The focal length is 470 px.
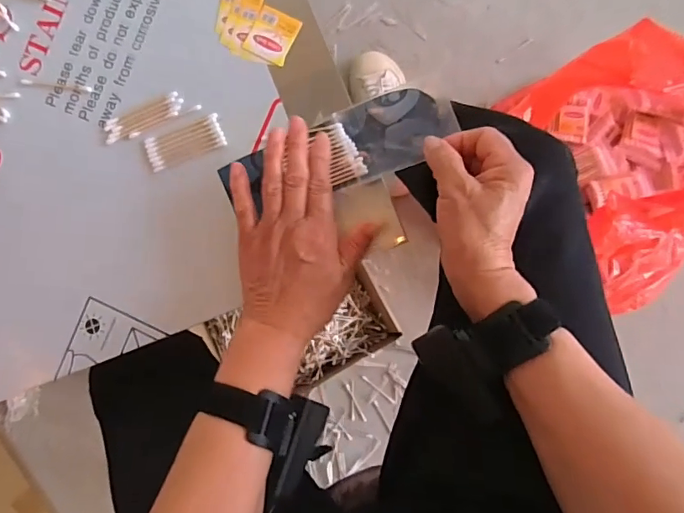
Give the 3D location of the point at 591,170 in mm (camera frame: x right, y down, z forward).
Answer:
(365, -129, 728)

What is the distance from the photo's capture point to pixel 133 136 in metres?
0.415

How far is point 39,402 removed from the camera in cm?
88.0

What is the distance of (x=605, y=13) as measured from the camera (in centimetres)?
84.9

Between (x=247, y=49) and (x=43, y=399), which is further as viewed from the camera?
(x=43, y=399)

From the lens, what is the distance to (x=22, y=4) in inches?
16.12

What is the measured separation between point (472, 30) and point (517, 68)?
10.7 centimetres

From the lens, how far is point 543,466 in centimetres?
31.8

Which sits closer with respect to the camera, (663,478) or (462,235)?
(663,478)

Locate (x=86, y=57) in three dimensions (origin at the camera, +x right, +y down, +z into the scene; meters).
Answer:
(-0.243, -0.189, 0.417)

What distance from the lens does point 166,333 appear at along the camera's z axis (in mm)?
422

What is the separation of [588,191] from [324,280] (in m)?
0.527

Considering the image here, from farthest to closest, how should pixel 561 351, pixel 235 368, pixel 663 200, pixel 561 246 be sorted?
pixel 663 200, pixel 561 246, pixel 235 368, pixel 561 351

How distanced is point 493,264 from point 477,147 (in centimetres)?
9.1

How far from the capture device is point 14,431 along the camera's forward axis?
0.880 metres

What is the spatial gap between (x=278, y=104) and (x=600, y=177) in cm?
54.3

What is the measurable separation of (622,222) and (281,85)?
0.452 m

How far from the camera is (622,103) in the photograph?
729 mm

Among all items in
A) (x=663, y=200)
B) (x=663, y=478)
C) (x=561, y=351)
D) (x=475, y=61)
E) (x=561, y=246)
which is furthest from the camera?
(x=475, y=61)

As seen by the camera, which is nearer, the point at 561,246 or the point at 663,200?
the point at 561,246

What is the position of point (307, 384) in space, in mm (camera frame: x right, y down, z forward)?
(-62, 217, 823)

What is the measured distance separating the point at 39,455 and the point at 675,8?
1.433 meters

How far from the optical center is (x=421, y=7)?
857mm
